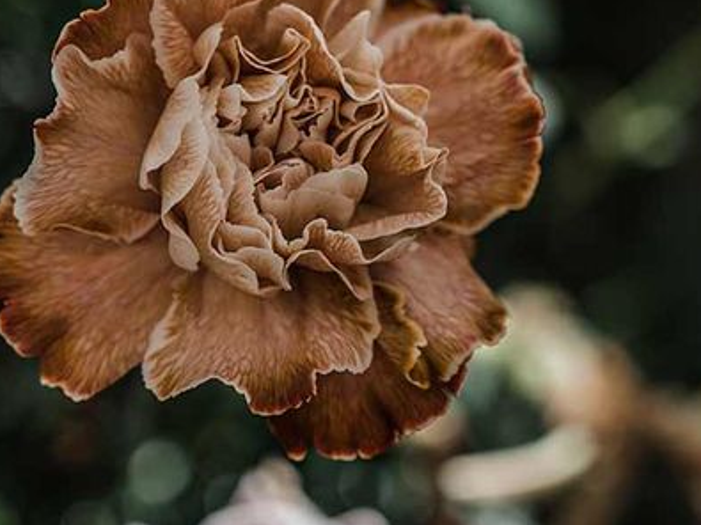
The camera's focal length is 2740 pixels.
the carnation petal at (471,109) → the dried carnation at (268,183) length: 29mm
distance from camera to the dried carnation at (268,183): 298mm
